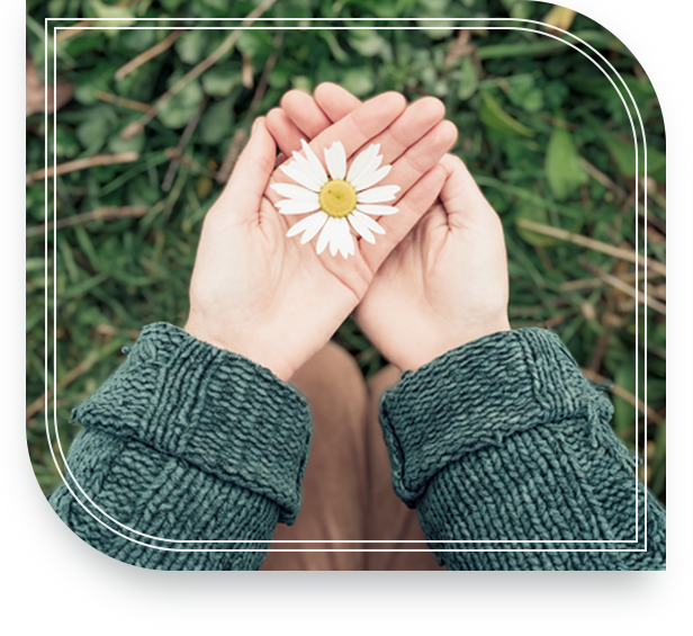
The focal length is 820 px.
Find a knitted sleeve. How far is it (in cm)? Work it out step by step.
Location: (518, 463)
Edges: (403, 377), (662, 569)
Span in the image = √((662 - 403)² + (569 - 377)²) = 322 px
Actual span ≈ 16.5 cm
Depth = focal length · actual span / span in the image = 820 · 16.5 / 322 = 42.0 cm
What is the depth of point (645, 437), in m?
0.455
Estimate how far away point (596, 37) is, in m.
0.448
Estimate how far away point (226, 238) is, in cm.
44.9
